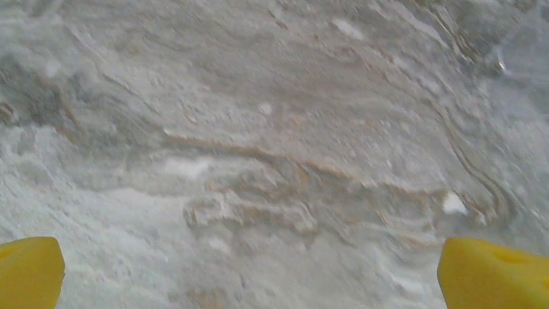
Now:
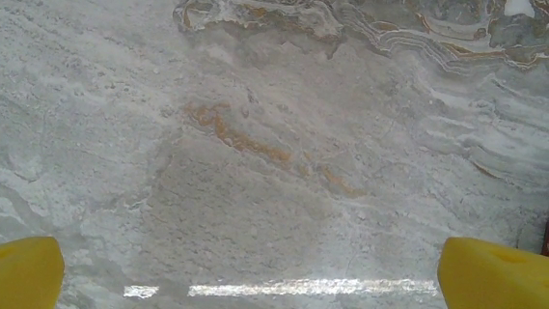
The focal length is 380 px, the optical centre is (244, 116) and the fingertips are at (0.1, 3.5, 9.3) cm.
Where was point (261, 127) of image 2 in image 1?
out of view
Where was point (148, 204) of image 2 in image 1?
out of view
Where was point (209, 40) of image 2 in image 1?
[211, 233]
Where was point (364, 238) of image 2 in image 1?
out of view
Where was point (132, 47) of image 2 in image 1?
[148, 239]
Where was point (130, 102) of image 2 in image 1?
[143, 288]
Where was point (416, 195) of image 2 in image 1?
out of view
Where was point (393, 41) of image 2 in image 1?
[358, 234]
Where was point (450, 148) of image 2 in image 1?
out of view
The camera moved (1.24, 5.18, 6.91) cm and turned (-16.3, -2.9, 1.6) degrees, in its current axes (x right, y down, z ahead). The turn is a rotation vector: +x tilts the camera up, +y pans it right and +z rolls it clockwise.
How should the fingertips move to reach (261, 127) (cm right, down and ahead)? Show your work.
Match in image 1: out of view, so can't triangulate
Depth by eye ≈ 23.5 cm
Right of the camera = (x − centre x) × depth ÷ focal length = (261 − 244) × 23.5 ÷ 380 = 1.1 cm
Down from the camera = (y − centre y) × depth ÷ focal length = (127 − 116) × 23.5 ÷ 380 = 0.7 cm
From the fingertips = (right, down, depth) − fingertips = (1.1, 0.7, 23.5) − (0.1, 3.5, 9.3) = (1.0, -2.8, 14.2) cm
Would closing now pinch that exact spot? no
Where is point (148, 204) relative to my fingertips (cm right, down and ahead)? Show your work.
Match in image 1: out of view, so can't triangulate
Depth by eye ≈ 23.0 cm
Right of the camera = (x − centre x) × depth ÷ focal length = (148 − 244) × 23.0 ÷ 380 = -5.8 cm
Down from the camera = (y − centre y) × depth ÷ focal length = (204 − 116) × 23.0 ÷ 380 = 5.3 cm
From the fingertips = (right, down, depth) − fingertips = (-5.8, 5.3, 23.0) − (0.1, 3.5, 9.3) = (-5.9, 1.8, 13.7) cm
Would closing now pinch that exact spot? no
